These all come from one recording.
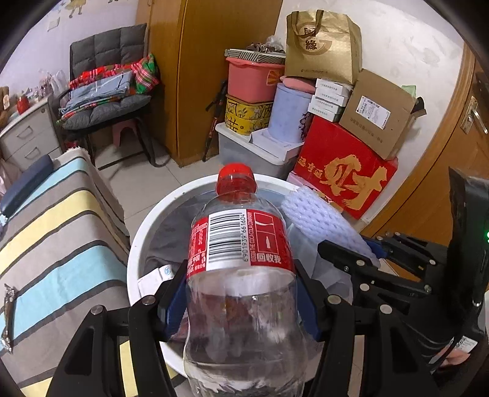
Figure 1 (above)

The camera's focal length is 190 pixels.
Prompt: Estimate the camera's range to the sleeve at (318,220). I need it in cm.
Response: about 15.8cm

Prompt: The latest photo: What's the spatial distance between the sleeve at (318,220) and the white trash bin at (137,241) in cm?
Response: about 16.4cm

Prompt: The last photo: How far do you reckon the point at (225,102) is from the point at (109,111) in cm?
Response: about 54.4cm

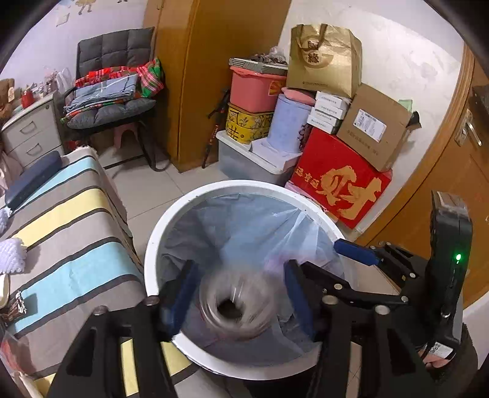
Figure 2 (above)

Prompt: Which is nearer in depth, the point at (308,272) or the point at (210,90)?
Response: the point at (308,272)

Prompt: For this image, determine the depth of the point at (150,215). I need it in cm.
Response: about 79.2cm

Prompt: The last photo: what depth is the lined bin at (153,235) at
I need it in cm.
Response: about 17.2cm

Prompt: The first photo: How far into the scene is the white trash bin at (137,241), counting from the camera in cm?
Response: about 15.2cm

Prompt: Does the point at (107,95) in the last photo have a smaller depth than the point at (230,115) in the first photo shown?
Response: yes

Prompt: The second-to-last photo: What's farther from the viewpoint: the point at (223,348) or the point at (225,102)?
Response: the point at (225,102)

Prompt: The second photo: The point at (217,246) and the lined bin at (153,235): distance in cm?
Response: about 13.3cm

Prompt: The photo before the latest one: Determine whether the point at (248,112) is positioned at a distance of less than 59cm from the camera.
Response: no

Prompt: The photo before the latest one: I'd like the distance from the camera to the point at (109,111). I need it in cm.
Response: about 50.8cm

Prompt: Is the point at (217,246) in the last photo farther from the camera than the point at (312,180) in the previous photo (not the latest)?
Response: no

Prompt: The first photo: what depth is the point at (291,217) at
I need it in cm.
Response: about 17.5cm

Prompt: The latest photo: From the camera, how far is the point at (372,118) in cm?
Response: about 48.0cm

